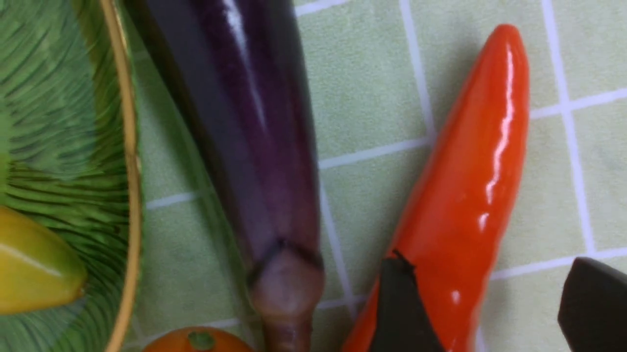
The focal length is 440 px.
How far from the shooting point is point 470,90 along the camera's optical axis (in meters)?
0.11

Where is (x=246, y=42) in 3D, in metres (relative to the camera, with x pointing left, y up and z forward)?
(0.016, 0.031, 0.098)

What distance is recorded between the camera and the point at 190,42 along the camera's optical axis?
98 millimetres

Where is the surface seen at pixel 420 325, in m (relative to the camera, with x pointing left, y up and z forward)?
(-0.020, -0.029, 0.088)

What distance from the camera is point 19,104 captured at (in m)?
0.14

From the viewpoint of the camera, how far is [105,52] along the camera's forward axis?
0.418ft

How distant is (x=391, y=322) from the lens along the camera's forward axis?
0.290 feet

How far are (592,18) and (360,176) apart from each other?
7.7 cm

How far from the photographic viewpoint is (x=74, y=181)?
0.14 metres

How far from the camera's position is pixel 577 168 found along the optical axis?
0.416 ft

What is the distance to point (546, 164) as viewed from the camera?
0.13 metres

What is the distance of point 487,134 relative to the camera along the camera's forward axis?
0.360ft

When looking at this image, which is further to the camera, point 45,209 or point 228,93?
point 45,209

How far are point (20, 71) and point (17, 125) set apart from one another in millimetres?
17

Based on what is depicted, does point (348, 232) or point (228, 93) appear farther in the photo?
point (348, 232)

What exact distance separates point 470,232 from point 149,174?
9.6 cm

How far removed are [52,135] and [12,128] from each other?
0.01 meters

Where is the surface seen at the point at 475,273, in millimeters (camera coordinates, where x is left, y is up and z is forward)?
(-41, -24, 114)

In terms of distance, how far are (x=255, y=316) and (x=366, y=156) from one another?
2.45 inches
